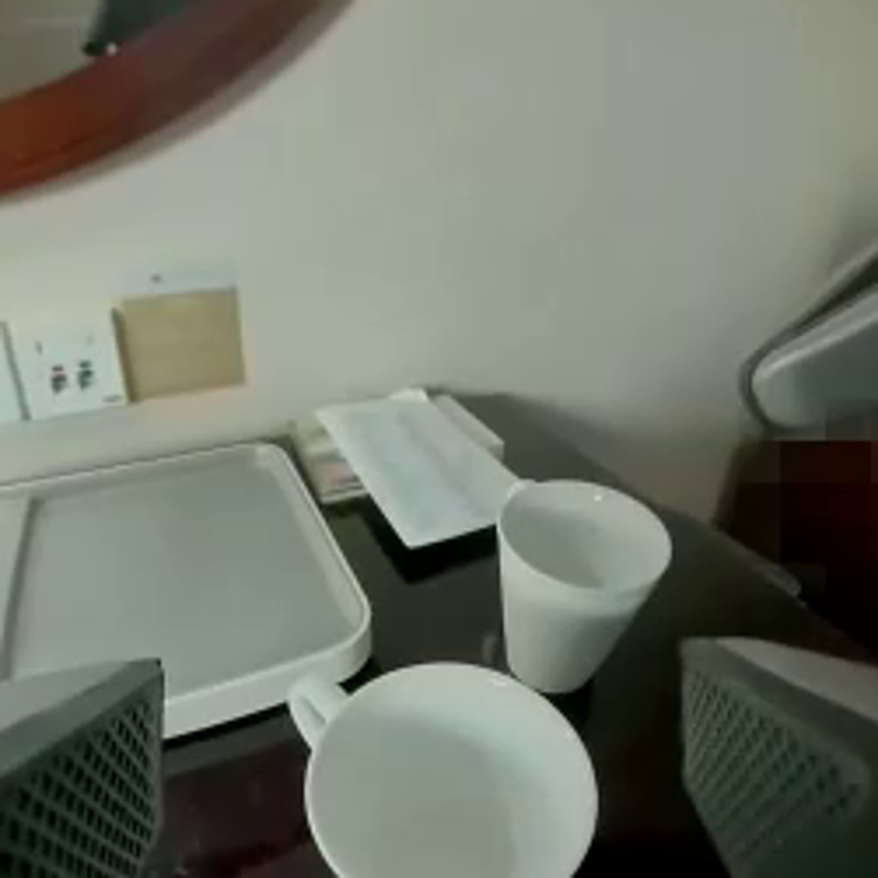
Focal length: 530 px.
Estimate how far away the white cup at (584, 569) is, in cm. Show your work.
Physical span ≈ 10.5 cm
Edges: (584, 484), (584, 680)
Apparent span = 680 - 484 = 196 px
Distance = focal length * physical span / apparent span = 530 * 10.5 / 196 = 28.4 cm
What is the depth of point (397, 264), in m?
0.515
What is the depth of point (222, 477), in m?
0.409
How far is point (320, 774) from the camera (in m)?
0.138
